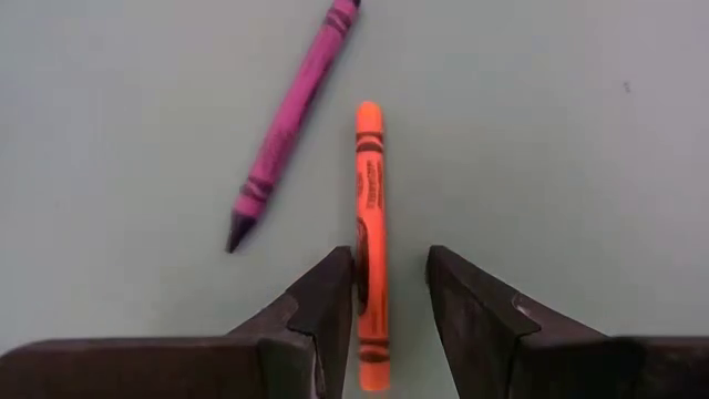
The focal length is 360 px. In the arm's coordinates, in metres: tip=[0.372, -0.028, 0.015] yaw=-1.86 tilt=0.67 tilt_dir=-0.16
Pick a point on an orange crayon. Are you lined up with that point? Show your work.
Orange crayon: at (371, 200)
Where the gripper would land if lowered straight down: (391, 267)
Offset right in the picture ≈ -0.005 m
Offset up in the picture ≈ 0.021 m
Picture right, in the arm's axes = (cos(yaw), sin(yaw)) = (cos(-1.86), sin(-1.86)) = (-0.285, -0.958)
Picture up, in the arm's axes = (-sin(yaw), cos(yaw)) = (0.958, -0.285)
Move = offset right × picture right + offset up × picture up = -0.005 × (-0.285, -0.958) + 0.021 × (0.958, -0.285) = (0.022, -0.001) m
Target = tip + move = (0.372, -0.028) + (0.022, -0.001) = (0.394, -0.029) m
Distance to move = √(0.022² + (-0.001)²) = 0.022 m
Lined up (within 0.02 m)? 0.022 ≥ 0.02, so no
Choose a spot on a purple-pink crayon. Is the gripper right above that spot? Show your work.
Purple-pink crayon: at (290, 123)
Where the gripper would land if lowered straight down: (391, 267)
Offset right in the picture ≈ -0.033 m
Offset up in the picture ≈ 0.050 m
Picture right, in the arm's axes = (cos(yaw), sin(yaw)) = (cos(-1.86), sin(-1.86)) = (-0.285, -0.958)
Picture up, in the arm's axes = (-sin(yaw), cos(yaw)) = (0.958, -0.285)
Move = offset right × picture right + offset up × picture up = -0.033 × (-0.285, -0.958) + 0.050 × (0.958, -0.285) = (0.057, 0.017) m
Target = tip + move = (0.372, -0.028) + (0.057, 0.017) = (0.429, -0.011) m
Distance to move = √(0.057² + 0.017²) = 0.059 m
Lined up (within 0.02 m)? 0.059 ≥ 0.02, so no
